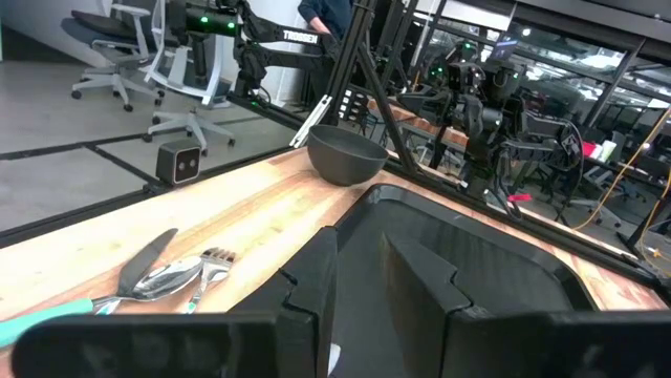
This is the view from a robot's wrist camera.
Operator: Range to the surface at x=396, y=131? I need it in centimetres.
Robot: It's 75.7 centimetres away.
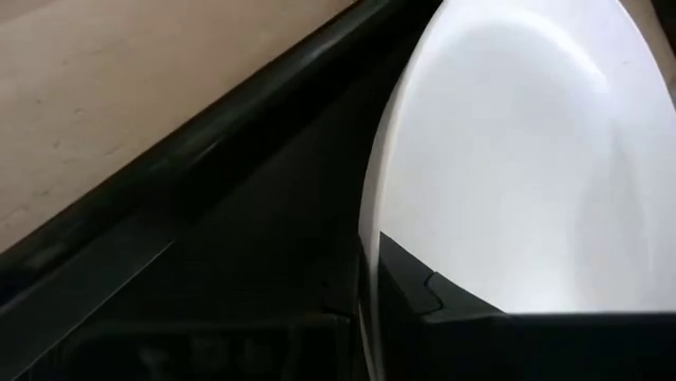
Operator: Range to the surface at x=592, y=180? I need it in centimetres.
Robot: It's 19.0 centimetres away.
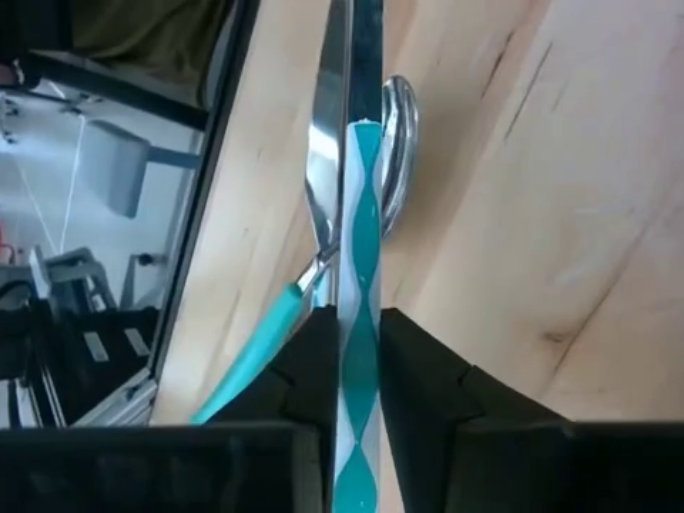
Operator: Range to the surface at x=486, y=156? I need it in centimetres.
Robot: It's 13.4 centimetres away.
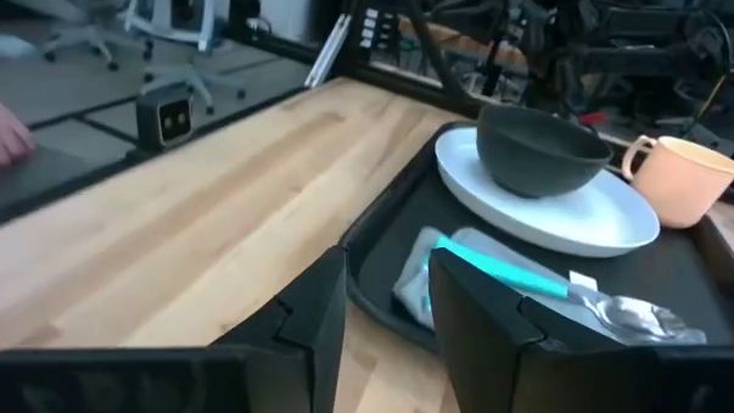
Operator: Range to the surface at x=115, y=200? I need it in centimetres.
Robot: It's 32.1 centimetres away.
